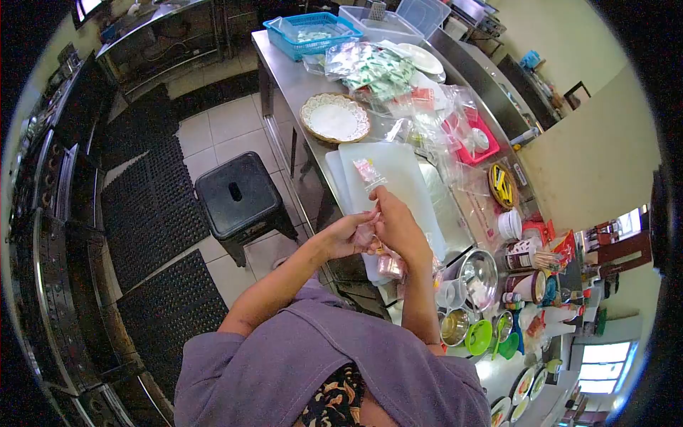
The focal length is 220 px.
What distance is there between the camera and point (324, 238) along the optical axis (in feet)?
1.178

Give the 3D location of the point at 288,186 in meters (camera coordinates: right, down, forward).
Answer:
(-0.289, -0.217, 1.369)

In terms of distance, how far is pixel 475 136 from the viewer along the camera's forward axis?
668 mm

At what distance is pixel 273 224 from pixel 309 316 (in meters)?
0.647

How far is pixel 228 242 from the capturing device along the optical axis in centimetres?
82.2

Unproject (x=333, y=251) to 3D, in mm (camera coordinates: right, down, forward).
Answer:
(-1, 52, 367)

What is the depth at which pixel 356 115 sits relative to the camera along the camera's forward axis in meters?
0.610

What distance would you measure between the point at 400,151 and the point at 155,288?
5.424 ft

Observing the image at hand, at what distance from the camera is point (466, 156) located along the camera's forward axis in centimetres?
64.3

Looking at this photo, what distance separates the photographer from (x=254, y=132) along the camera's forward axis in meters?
1.596

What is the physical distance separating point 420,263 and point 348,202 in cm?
25.6

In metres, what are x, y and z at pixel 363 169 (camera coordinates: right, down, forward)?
(0.072, -0.126, 0.526)

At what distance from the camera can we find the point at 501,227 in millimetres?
620

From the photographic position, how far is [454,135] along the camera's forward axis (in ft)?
2.070

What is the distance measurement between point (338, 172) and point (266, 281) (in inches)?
12.63

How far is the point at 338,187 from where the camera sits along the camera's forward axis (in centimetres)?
53.4

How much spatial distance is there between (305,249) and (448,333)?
0.485 m

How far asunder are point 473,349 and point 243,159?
1081 millimetres
